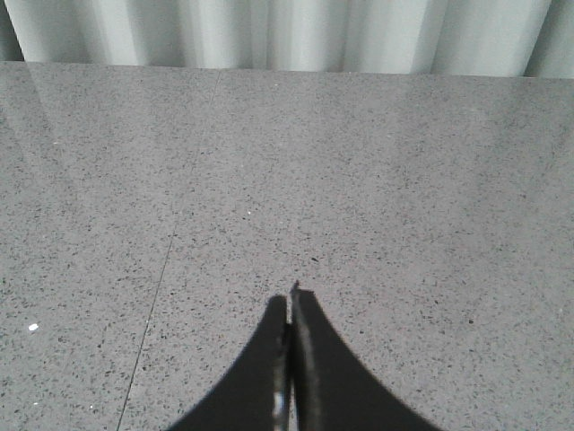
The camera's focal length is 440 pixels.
distance from camera to the spot at (260, 203) = 422 millimetres
distance from camera to the spot at (177, 373) = 293 millimetres
distance from camera to the spot at (126, 272) = 354 millimetres
